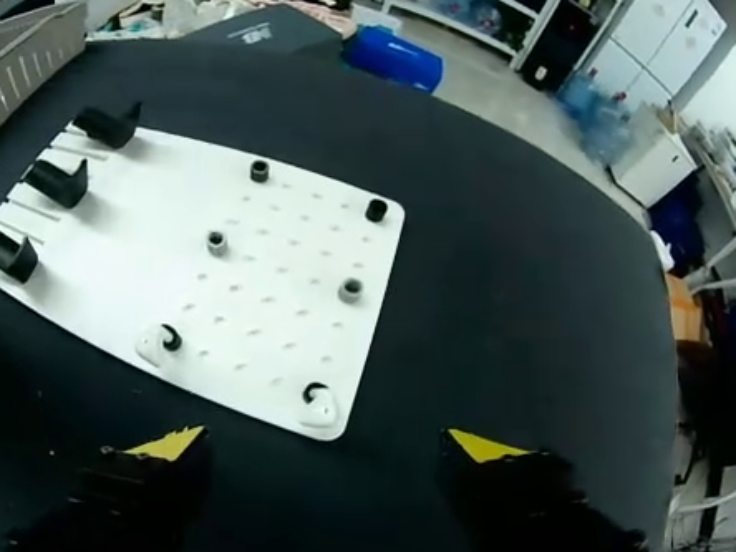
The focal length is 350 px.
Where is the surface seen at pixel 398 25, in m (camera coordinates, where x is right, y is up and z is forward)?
(0.174, 1.142, 1.295)

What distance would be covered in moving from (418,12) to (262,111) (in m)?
2.982

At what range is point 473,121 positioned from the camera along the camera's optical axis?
0.342 metres

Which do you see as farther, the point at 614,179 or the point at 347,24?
the point at 614,179

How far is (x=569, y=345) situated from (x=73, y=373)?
13.37 inches

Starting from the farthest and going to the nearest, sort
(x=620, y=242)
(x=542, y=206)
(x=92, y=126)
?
(x=620, y=242)
(x=542, y=206)
(x=92, y=126)

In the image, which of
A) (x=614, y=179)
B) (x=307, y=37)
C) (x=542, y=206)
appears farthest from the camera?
(x=614, y=179)

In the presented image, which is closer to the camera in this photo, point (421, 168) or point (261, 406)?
point (261, 406)

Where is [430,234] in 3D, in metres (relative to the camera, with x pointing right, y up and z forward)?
(0.045, 0.030, 0.246)

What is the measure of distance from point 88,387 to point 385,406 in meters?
0.168

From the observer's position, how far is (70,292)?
0.495 feet

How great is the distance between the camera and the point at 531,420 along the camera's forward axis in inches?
7.99

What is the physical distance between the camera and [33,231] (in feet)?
0.515

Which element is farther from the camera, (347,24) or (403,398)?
(347,24)

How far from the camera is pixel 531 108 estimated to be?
7.063ft

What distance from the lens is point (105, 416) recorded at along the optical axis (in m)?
0.135

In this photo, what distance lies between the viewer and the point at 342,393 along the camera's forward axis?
0.173 m

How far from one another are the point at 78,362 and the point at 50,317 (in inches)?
1.36

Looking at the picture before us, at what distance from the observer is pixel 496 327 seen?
22.7 centimetres

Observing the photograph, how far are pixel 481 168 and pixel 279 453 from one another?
0.928ft

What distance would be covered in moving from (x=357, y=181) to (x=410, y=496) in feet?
0.693

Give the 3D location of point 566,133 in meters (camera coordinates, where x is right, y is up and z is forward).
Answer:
(1.492, 1.074, 2.153)

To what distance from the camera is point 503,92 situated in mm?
2142
